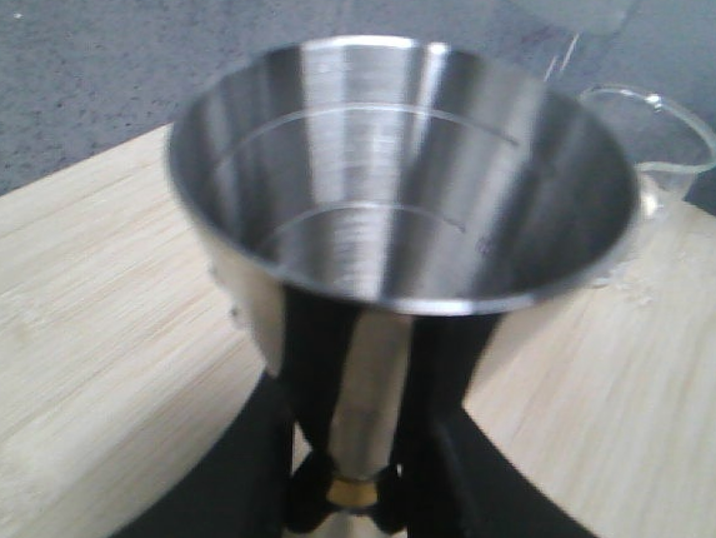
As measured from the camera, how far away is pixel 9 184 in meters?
0.237

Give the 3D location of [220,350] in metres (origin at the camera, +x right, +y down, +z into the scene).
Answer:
(-0.041, 0.024, 0.185)

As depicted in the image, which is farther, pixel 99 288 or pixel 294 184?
pixel 99 288

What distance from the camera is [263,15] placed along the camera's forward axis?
1.262 ft

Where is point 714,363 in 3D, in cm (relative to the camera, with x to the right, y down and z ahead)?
(12.8, 3.4, 22.7)

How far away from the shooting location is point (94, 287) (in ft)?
0.626

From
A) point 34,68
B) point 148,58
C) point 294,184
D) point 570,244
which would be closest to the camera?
point 570,244

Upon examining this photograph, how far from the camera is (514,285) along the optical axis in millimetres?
109

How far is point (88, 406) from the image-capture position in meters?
0.164

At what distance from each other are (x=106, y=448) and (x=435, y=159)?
110 millimetres

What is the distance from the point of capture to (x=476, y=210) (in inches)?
4.52

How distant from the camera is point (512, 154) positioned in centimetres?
10.6

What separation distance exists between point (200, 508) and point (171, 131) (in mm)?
52

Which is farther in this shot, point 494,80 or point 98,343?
point 98,343

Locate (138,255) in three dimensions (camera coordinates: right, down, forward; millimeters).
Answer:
(-72, -4, 203)

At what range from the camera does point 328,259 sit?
0.408 ft

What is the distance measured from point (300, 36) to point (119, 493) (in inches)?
11.79

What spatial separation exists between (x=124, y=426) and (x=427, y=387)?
0.116m

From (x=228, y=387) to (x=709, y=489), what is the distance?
14.5cm

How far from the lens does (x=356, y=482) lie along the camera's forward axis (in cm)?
9.6

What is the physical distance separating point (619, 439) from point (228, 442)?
0.494 ft

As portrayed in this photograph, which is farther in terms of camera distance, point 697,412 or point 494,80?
point 697,412

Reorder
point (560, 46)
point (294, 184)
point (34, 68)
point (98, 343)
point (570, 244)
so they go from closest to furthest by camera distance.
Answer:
point (570, 244)
point (294, 184)
point (98, 343)
point (34, 68)
point (560, 46)
